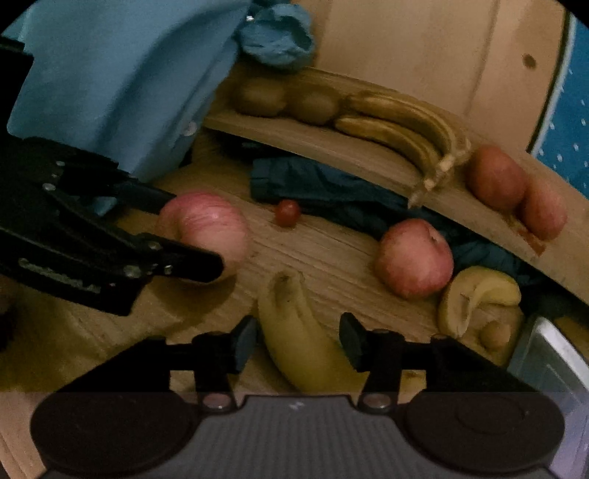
Operator: How much distance separates the camera from pixel (294, 158) (m)? A rough figure will do. Digits only.
Robot: 0.26
Operator: From this vantage point, how far off is pixel (325, 133) (m)? A rough figure will do. Digits only.
Robot: 0.28
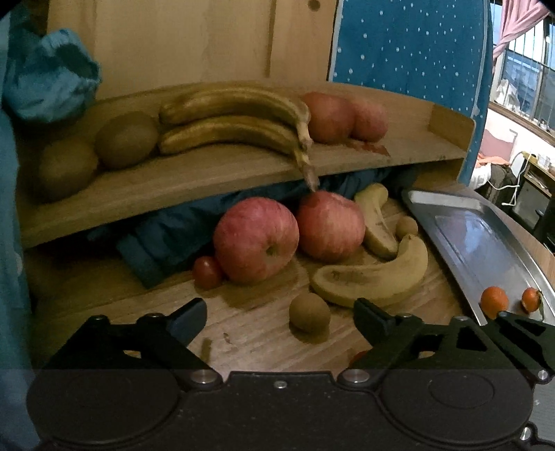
Operator: How much distance separates the camera from pixel (73, 171) (m)? A rough figure will do. Digits only.
Robot: 0.16
Operator: From this vantage point, how far off is pixel (391, 183) (m)? A rough figure will do. Digits only.
Robot: 0.34
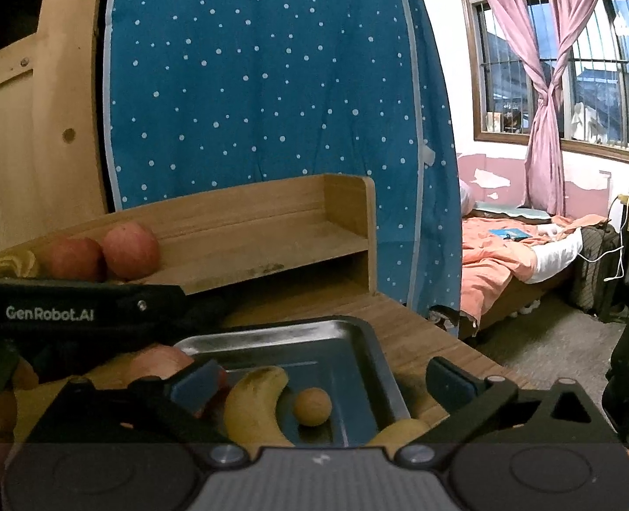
Operator: How much distance separates the camera from pixel (77, 456) (m)? A rough figure will do. Digits only.
Robot: 0.04
Operator: From this vantage point, how far off is pixel (413, 316) (m)? A rough figure will do. Digits only.
Robot: 0.33
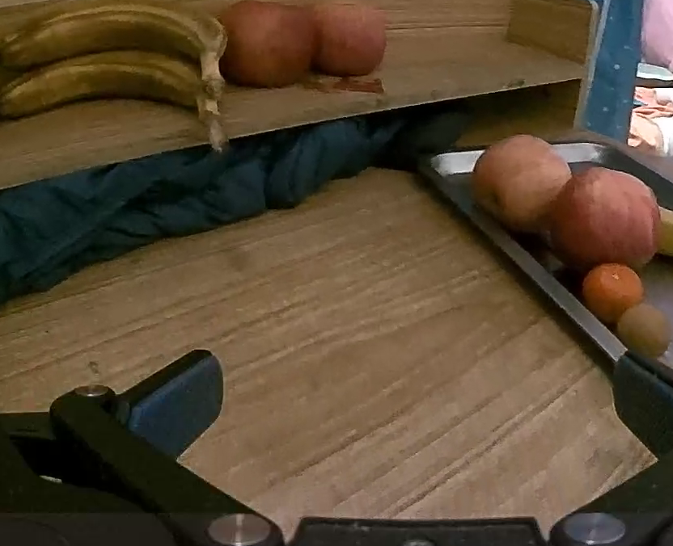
Operator: How much distance separates the camera from pixel (558, 116) (m)? A rough figure will do. Digits only.
Robot: 0.59
Operator: From this vantage point, how far off is pixel (7, 38) (m)? A rough figure will do. Digits only.
Robot: 0.31
